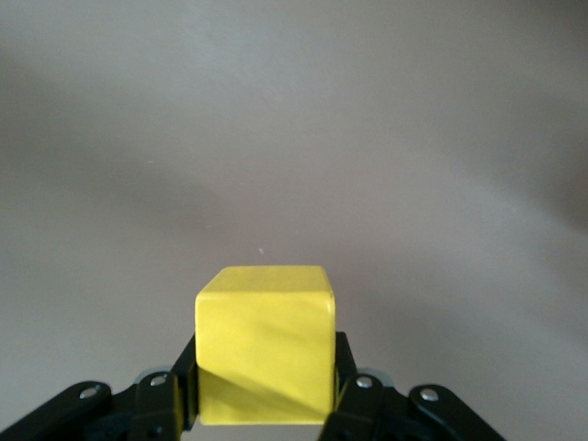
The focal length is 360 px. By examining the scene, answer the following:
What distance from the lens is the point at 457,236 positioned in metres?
0.351

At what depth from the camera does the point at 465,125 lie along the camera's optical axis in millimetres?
332

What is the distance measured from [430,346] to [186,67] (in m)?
0.381

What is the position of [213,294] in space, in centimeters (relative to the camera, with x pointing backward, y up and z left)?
(-13.1, -2.7, 3.1)

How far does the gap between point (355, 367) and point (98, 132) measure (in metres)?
0.366

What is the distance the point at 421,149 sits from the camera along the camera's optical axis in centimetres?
34.0

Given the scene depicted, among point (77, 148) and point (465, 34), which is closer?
point (465, 34)

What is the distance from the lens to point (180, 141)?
0.364m

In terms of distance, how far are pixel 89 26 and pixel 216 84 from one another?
0.142 metres

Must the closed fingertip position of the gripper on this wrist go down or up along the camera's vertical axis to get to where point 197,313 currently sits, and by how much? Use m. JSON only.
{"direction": "up", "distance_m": 0.026}

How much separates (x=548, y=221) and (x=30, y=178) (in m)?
0.541

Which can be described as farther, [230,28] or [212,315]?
[230,28]

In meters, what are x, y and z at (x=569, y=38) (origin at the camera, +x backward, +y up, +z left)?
(-0.310, 0.162, -0.240)

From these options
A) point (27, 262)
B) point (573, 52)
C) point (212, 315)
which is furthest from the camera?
point (27, 262)

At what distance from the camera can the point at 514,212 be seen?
34.2 centimetres

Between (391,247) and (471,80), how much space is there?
173mm

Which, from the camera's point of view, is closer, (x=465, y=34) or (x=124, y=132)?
(x=465, y=34)

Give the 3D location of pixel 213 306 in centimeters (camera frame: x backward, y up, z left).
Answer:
(-13.0, -3.1, 3.0)

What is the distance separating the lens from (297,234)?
36.9cm

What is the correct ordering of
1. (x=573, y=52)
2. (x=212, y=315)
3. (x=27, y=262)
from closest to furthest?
(x=212, y=315), (x=573, y=52), (x=27, y=262)

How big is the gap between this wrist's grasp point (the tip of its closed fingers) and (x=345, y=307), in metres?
0.225

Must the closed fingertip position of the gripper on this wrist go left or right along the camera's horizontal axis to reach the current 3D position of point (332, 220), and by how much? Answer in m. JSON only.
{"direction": "right", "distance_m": 0.047}

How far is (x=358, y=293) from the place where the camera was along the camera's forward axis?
37.3 cm

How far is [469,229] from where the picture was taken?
0.349m

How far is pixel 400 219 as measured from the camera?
354mm

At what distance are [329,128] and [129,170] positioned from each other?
0.706 feet

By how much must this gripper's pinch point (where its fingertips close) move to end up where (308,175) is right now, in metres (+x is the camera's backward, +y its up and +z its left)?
(-0.193, 0.107, -0.023)
